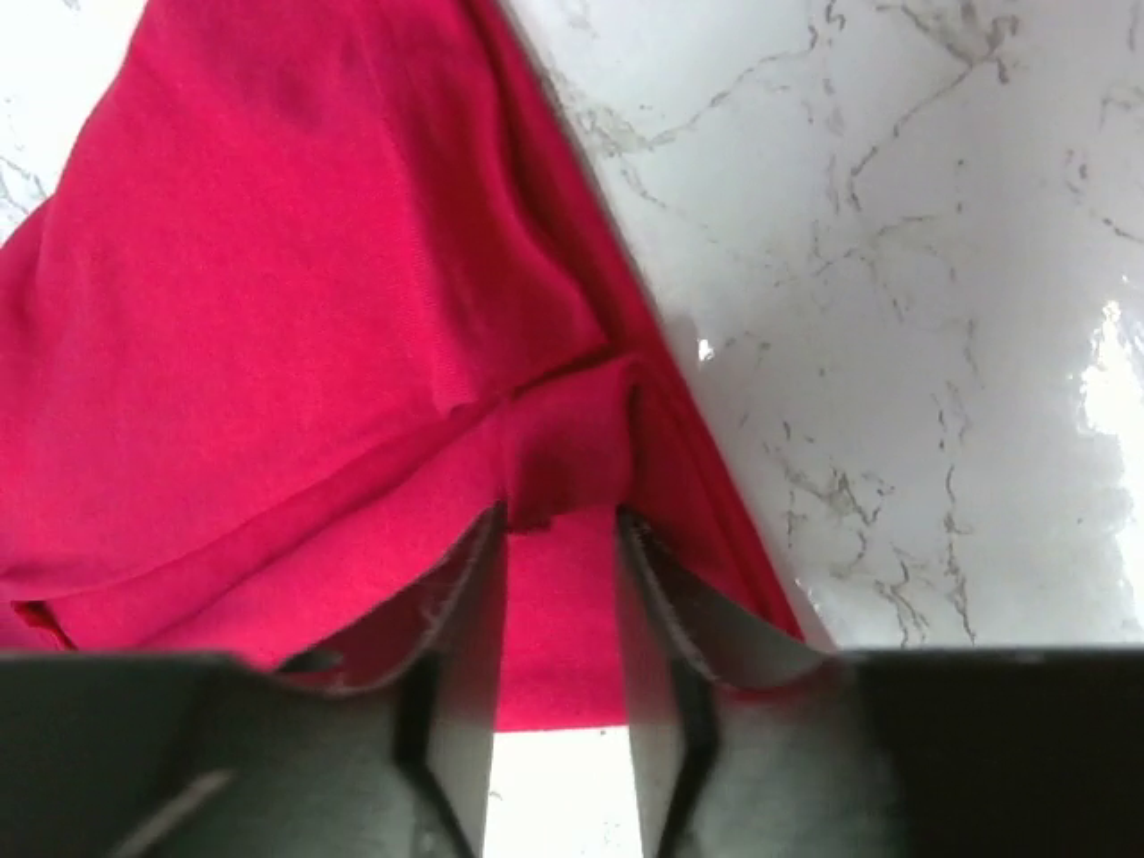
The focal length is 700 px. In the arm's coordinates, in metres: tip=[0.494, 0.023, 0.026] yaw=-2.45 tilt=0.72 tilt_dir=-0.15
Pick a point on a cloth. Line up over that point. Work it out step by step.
Cloth: at (324, 311)
Going straight down, the gripper lands at: (563, 525)
Error right in the picture: about -0.070 m
Error up in the picture: about 0.039 m
Picture right, in the arm's axes = (cos(yaw), sin(yaw)) = (cos(-2.45), sin(-2.45)) = (-0.770, -0.638)
Picture up, in the arm's axes = (-sin(yaw), cos(yaw)) = (0.638, -0.770)
Move = error right * picture right + error up * picture up = -0.070 * (-0.770, -0.638) + 0.039 * (0.638, -0.770) = (0.079, 0.015) m
Target = tip + move = (0.494, 0.023) + (0.079, 0.015) = (0.573, 0.038) m
Length of the move = sqrt(0.079^2 + 0.015^2) = 0.080 m
Lined up before moving (within 0.02 m)? 0.080 >= 0.02, so no
